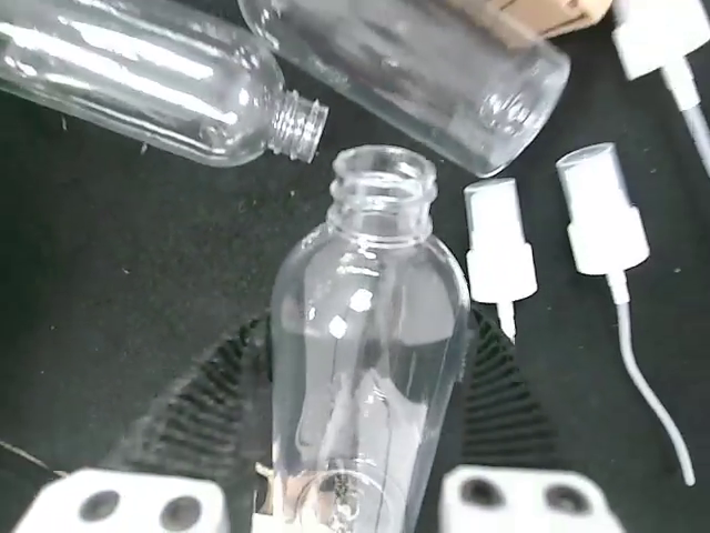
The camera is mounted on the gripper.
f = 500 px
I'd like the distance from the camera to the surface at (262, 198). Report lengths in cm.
18.5 centimeters
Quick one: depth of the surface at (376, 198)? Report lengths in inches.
4.4 inches
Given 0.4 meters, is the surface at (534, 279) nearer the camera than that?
Yes
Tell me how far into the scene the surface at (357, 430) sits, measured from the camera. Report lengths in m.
0.114 meters
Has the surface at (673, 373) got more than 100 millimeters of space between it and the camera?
Yes
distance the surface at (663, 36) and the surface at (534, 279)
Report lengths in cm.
8.6 centimeters
